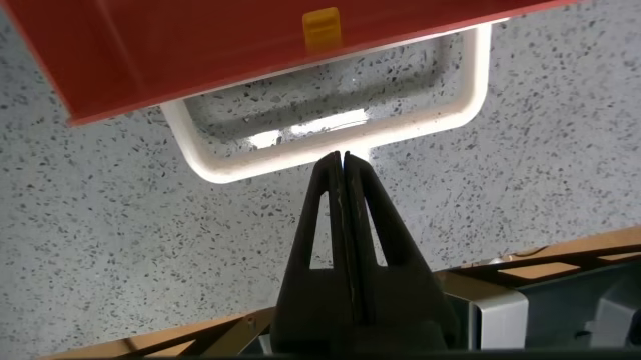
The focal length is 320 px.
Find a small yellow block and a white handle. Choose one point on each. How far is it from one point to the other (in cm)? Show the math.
Small yellow block: pixel (322, 20), depth ≈ 12.8 cm
White handle: pixel (221, 170), depth ≈ 15.9 cm
Offset in the image plane ≈ 7.6 cm
Depth offset = 15.9 - 12.8 = 3.1 cm
Straight-line distance = √(offset in the image plane² + depth offset²) = √(7.6² + 3.1²) = 8.2 cm
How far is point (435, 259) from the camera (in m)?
0.256
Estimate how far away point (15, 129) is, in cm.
17.2
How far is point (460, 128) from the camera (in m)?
0.204
